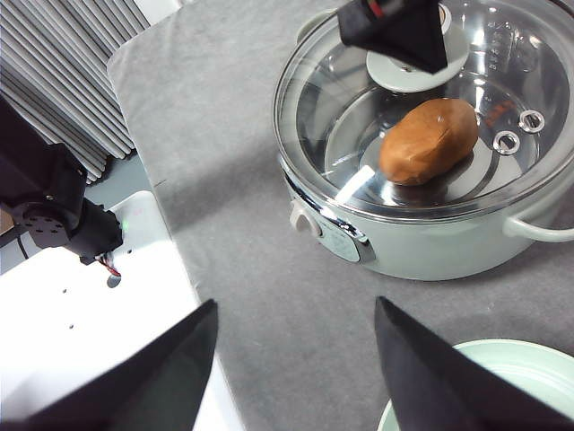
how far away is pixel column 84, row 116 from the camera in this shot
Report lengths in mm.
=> ~1468 mm.
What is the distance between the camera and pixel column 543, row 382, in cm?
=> ~31.3 cm.
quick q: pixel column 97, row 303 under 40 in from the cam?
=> Yep.
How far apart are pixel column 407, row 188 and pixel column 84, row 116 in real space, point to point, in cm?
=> ~142.6 cm.
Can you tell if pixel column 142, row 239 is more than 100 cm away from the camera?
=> Nope.
